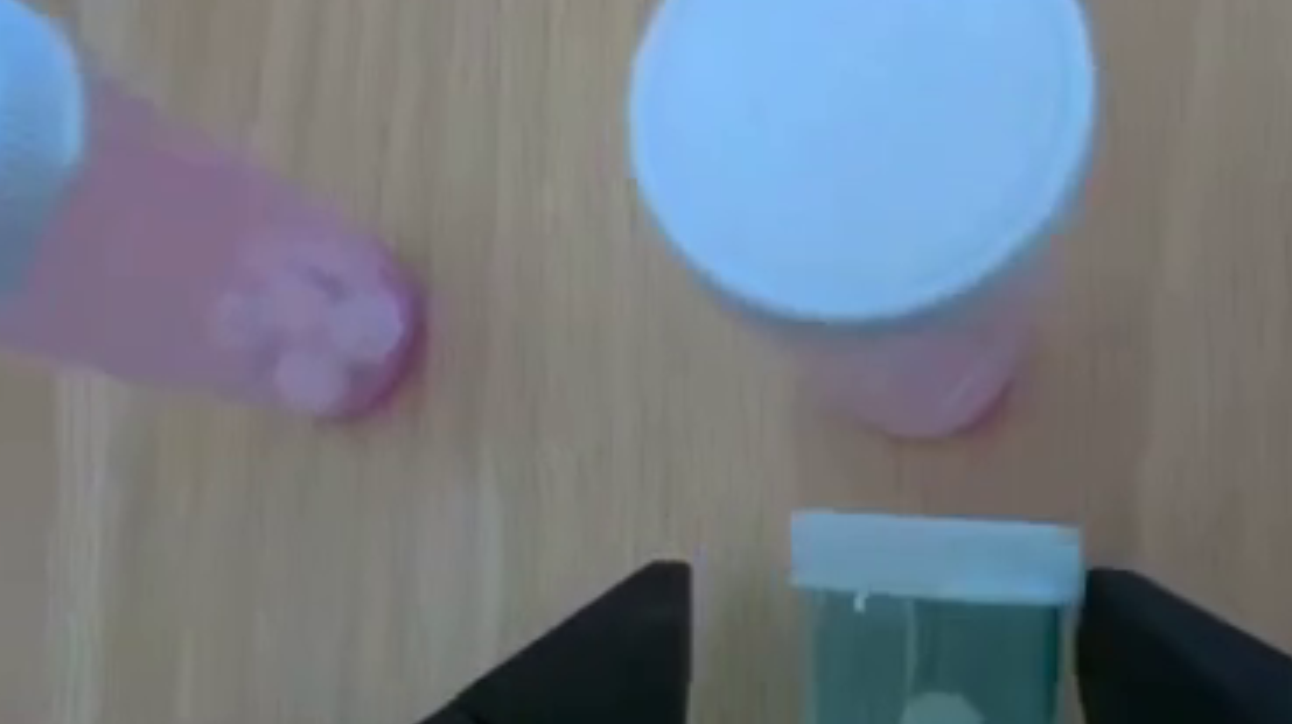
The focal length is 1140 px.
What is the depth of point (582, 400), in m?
0.13
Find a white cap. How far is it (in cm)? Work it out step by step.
Pixel: (866, 68)
Opposite edges: (631, 103), (1094, 103)
Span in pixels = 1094 - 631 = 463 px
Physical span ~ 2.6 cm
Depth = focal length * physical span / span in pixels = 1140 * 2.6 / 463 = 6.4 cm
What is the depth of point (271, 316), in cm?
11.7
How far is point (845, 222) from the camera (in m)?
0.06
